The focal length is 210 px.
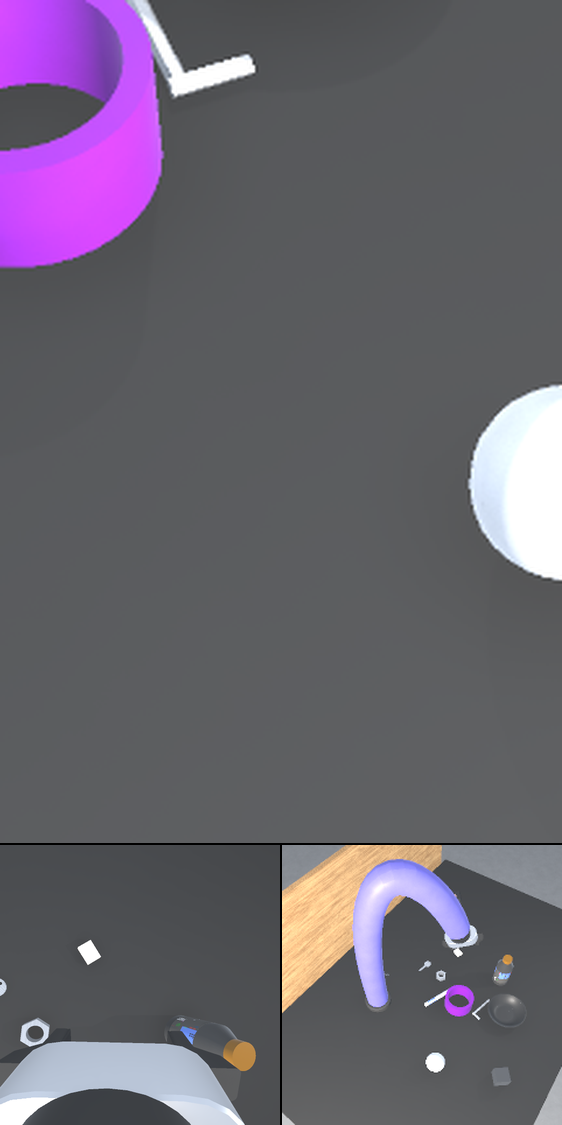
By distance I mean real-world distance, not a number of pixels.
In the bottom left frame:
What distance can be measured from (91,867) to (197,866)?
179 millimetres

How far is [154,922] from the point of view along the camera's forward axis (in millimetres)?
336

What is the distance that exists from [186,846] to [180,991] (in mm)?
240

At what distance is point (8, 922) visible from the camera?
264mm

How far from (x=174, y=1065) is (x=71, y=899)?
28.1cm

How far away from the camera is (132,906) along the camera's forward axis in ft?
1.064

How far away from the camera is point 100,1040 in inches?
11.97

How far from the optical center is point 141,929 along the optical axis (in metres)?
0.328

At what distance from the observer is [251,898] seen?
0.404m

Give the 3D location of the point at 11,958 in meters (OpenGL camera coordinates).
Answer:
(-0.168, 0.034, -0.265)

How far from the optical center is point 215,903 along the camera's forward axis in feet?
1.235

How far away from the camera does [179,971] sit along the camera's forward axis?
350 mm

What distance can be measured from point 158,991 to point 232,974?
14.5 cm

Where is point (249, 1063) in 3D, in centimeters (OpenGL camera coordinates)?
(11.3, -8.2, -23.1)

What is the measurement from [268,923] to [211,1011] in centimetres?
20.4

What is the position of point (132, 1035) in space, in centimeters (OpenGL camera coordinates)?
(-1.1, -7.7, -32.1)

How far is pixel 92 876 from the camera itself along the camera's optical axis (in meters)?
0.303

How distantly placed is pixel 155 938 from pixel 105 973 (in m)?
0.098
